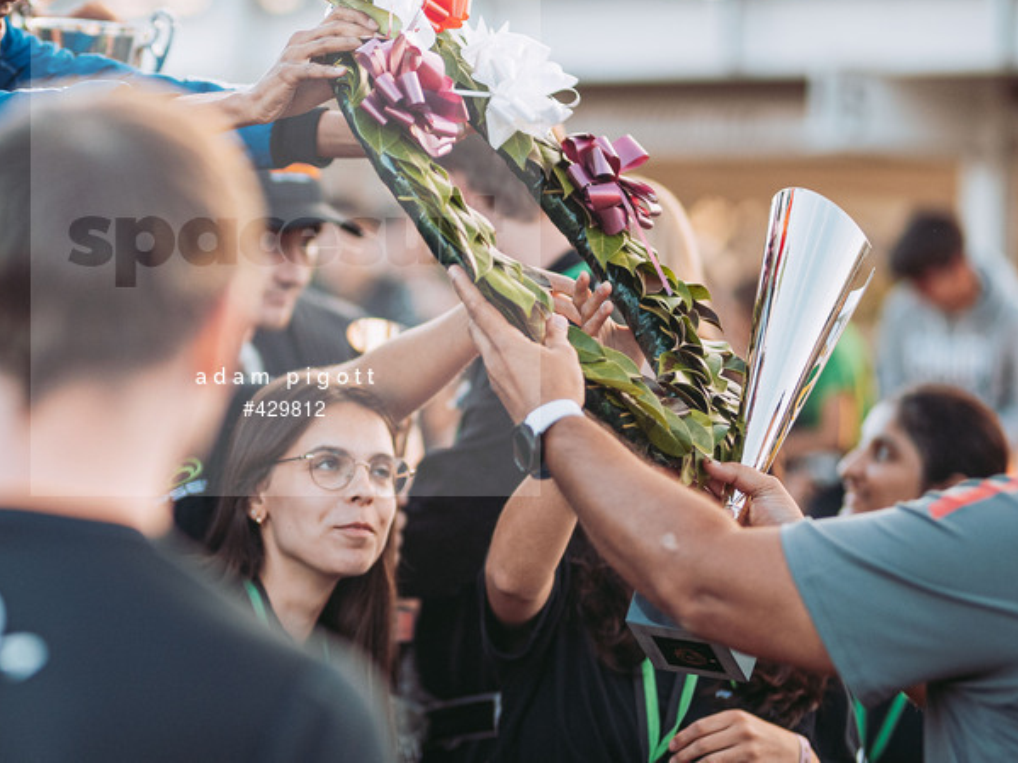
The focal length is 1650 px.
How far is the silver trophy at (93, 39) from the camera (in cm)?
402.7
